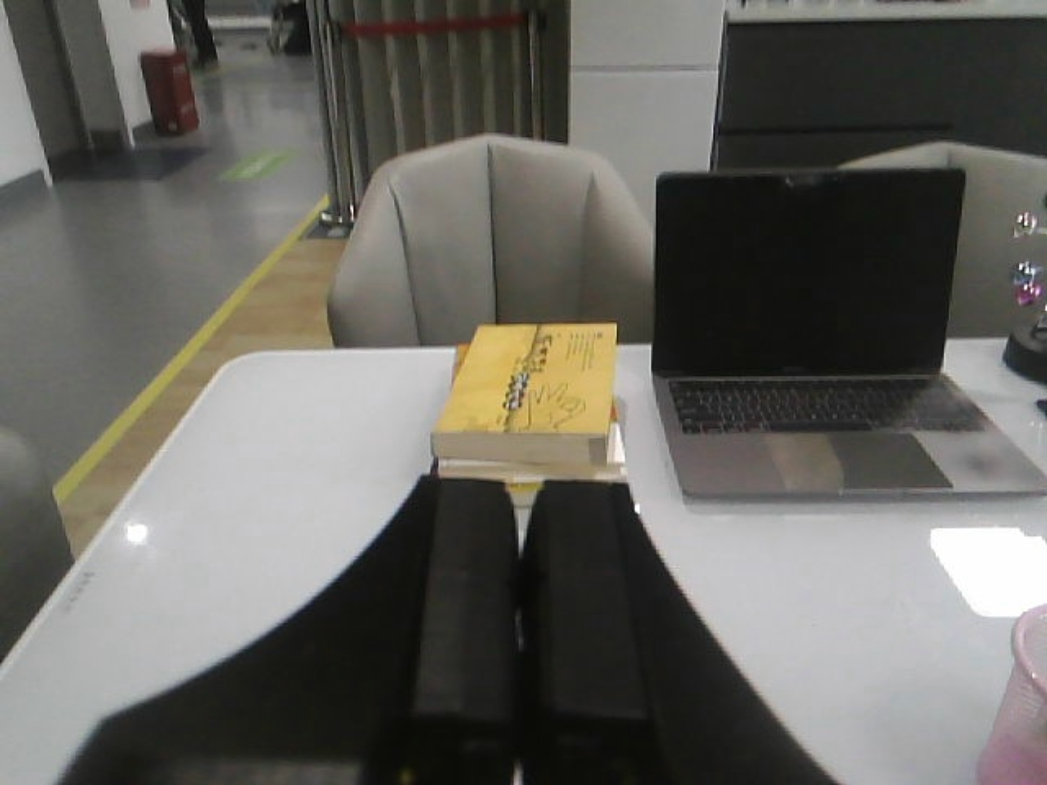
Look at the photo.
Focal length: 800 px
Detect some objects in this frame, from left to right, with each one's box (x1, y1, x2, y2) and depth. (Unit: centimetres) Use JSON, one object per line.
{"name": "beige armchair", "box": [0, 428, 72, 659], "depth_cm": 74.9}
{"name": "beige armchair", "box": [327, 134, 653, 347], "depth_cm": 115.4}
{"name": "yellow book", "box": [432, 322, 617, 464], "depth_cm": 69.8}
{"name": "gray laptop", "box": [651, 168, 1047, 497], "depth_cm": 82.9}
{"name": "beige armchair", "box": [844, 141, 1047, 337], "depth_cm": 106.4}

